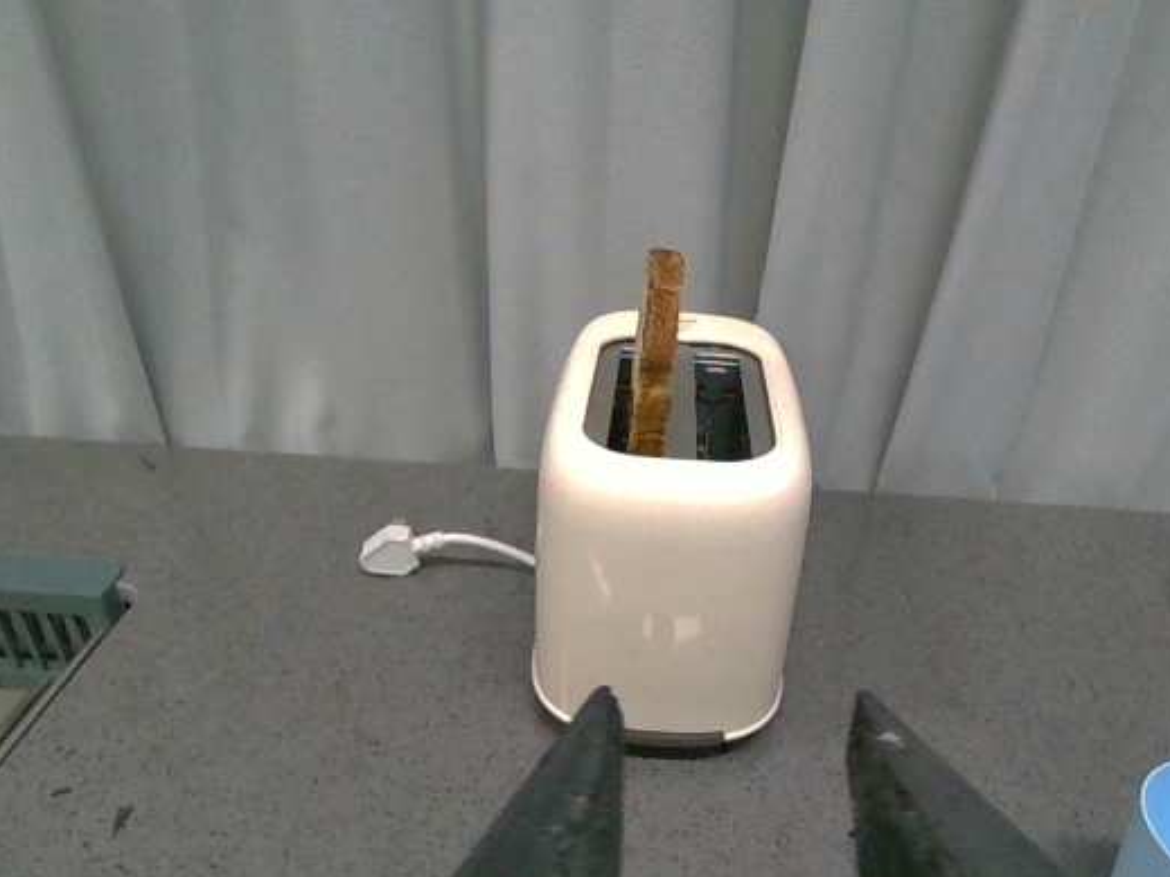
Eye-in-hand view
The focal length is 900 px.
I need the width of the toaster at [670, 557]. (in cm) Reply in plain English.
The toaster at [670, 557] measures 12.1 centimetres across.

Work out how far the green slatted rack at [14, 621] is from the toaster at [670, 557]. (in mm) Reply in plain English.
The green slatted rack at [14, 621] and the toaster at [670, 557] sit about 454 millimetres from each other.

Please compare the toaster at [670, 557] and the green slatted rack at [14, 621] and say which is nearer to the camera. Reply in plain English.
Of the toaster at [670, 557] and the green slatted rack at [14, 621], nearest the camera position is the toaster.

